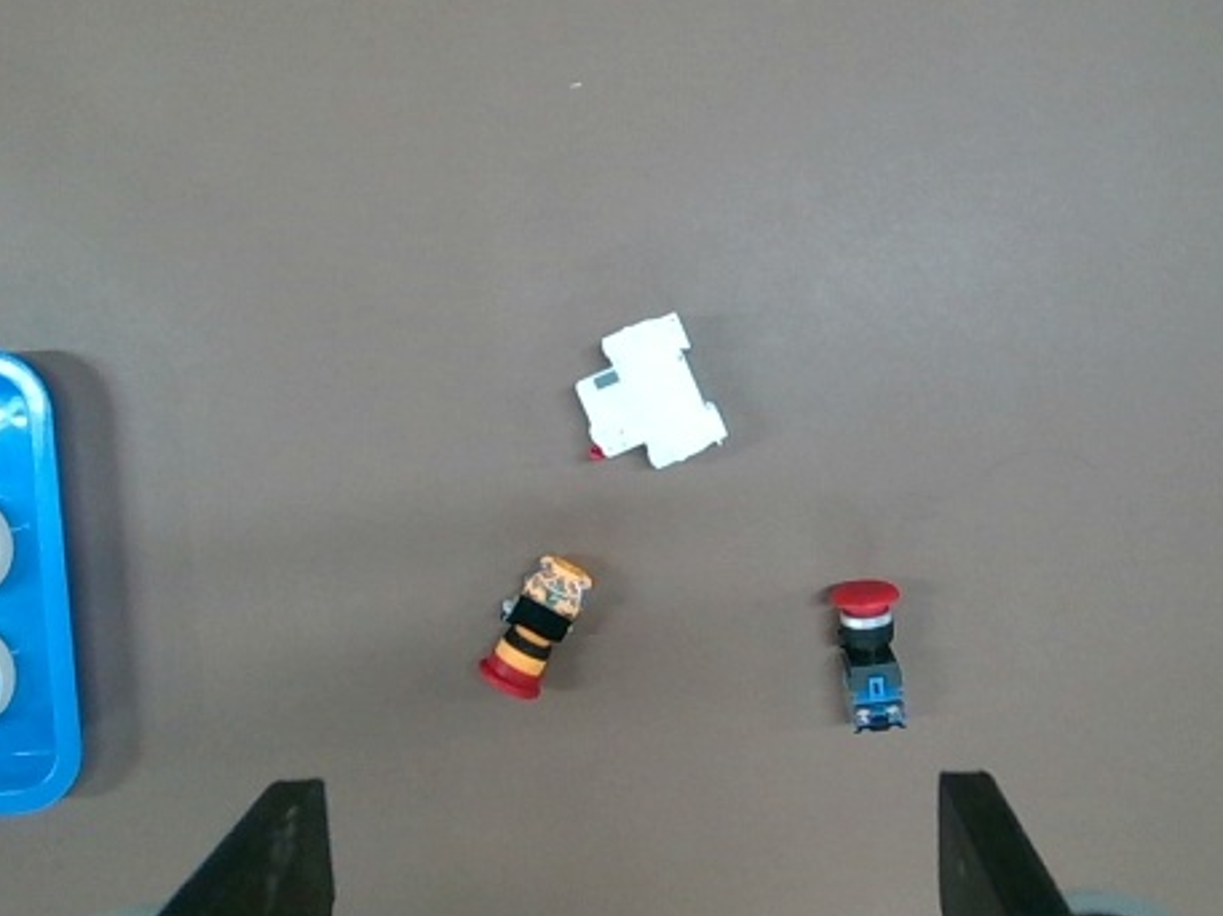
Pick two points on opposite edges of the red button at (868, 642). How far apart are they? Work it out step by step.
True size ~ 8.2 cm
Edge pixels: (862, 579), (877, 728)
Size in pixels = sqrt((877 - 862)**2 + (728 - 579)**2) = 150 px
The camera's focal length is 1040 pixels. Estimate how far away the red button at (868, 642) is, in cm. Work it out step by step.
Distance from the camera = focal length * true size / size in pixels = 1040 * 8.2 / 150 = 56.9 cm
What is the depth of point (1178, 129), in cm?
58.1
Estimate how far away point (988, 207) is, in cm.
58.5
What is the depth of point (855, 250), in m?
0.588
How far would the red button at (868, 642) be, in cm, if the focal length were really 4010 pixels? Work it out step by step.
Distance from the camera = focal length * true size / size in pixels = 4010 * 8.2 / 150 = 219.2 cm
